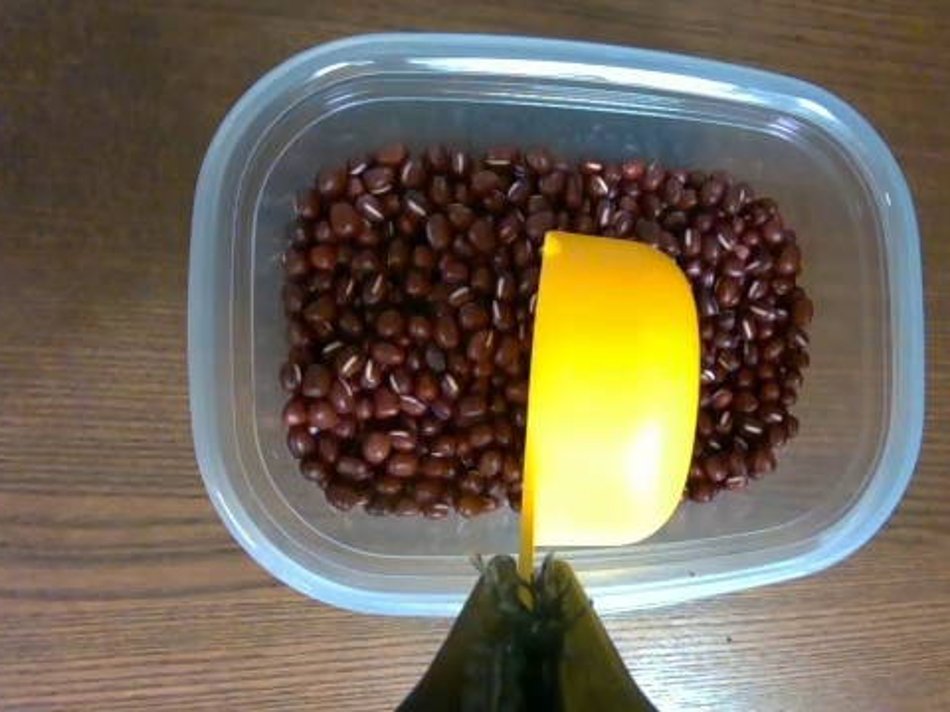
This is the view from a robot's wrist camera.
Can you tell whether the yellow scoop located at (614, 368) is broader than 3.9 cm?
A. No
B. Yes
A.
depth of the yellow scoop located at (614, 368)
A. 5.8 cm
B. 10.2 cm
B.
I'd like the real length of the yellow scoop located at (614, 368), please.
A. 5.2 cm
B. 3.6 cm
A.
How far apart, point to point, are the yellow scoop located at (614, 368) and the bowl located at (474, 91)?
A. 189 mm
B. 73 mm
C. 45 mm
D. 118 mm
B.
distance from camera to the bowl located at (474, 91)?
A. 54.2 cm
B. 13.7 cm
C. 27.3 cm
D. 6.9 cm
B.
